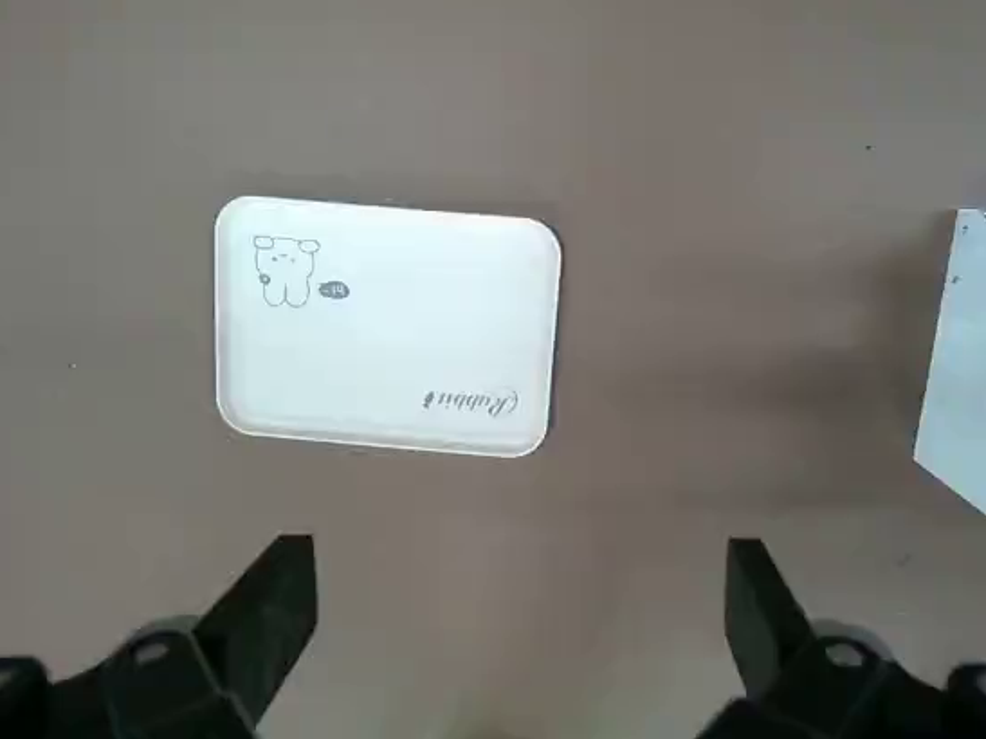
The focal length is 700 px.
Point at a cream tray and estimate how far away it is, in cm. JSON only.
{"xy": [388, 327], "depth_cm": 63.9}
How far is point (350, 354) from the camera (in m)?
0.644
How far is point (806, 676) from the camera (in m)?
0.095
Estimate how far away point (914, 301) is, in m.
0.633
